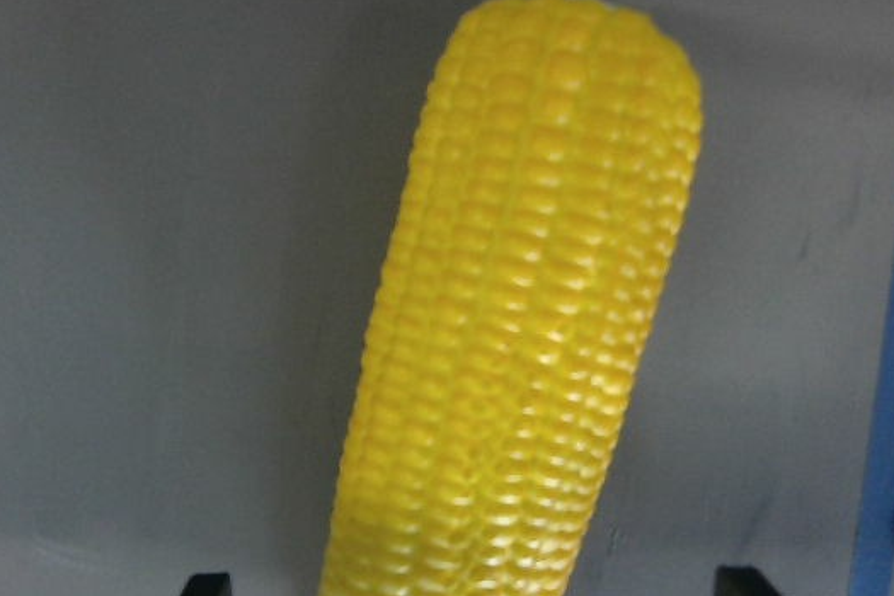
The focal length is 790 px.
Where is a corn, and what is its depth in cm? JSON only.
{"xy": [554, 162], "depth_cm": 12.7}
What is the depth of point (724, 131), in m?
0.17
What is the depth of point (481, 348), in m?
0.13
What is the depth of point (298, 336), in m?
0.17
